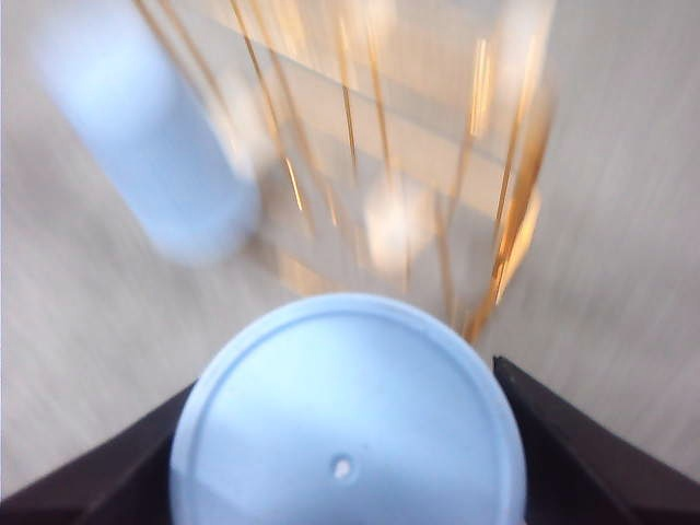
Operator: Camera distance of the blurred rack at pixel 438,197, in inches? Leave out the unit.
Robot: 14.6
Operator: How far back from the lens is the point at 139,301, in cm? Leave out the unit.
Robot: 36.9
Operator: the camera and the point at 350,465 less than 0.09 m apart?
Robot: Yep
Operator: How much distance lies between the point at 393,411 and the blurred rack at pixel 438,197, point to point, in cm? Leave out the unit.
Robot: 30.7
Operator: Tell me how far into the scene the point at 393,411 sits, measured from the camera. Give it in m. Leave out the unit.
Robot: 0.078
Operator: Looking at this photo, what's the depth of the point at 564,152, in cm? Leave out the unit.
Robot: 37.4
